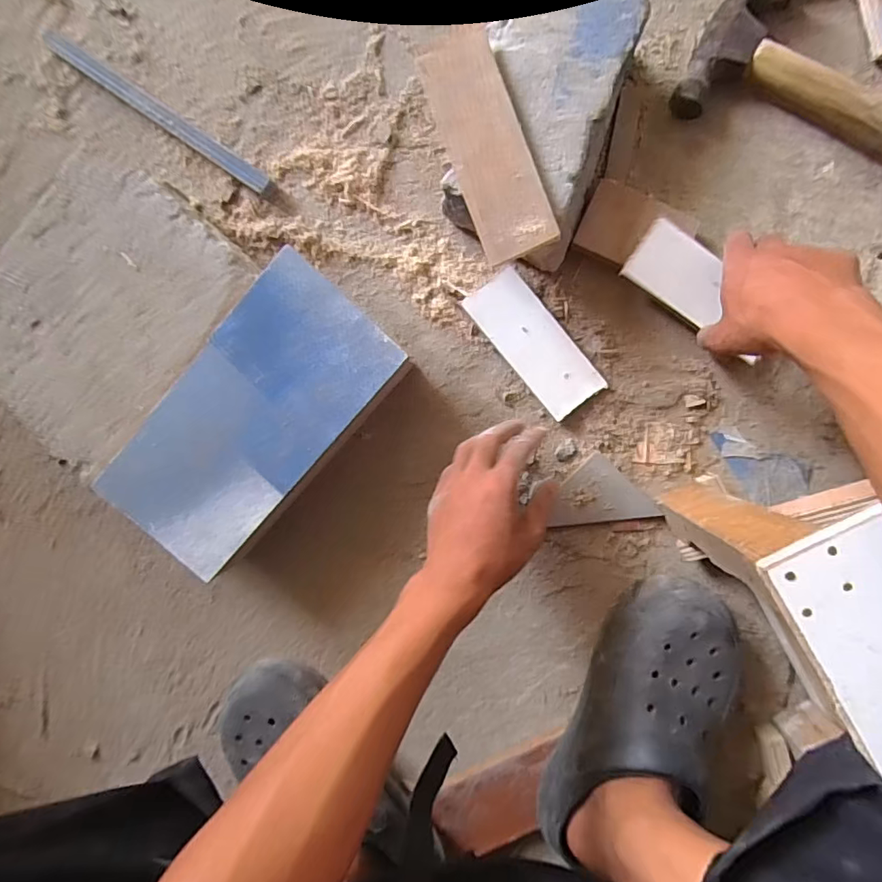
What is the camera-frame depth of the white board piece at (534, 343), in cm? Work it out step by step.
Opposite edges: (483, 284), (581, 404)
Actual size parallel to the image plane ~ 14.5 cm
Size in pixels = sqrt((581 - 483)**2 + (404 - 284)**2) = 155 px
Focal length ~ 500 px
Distance from the camera = focal length * actual size / size in pixels = 500 * 14.5 / 155 = 46.8 cm
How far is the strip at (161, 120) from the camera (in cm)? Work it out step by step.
Opposite edges: (44, 34), (271, 191)
Actual size parallel to the image plane ~ 26.5 cm
Size in pixels = sqrt((271 - 44)**2 + (191 - 34)**2) = 276 px
Distance from the camera = focal length * actual size / size in pixels = 500 * 26.5 / 276 = 48.0 cm
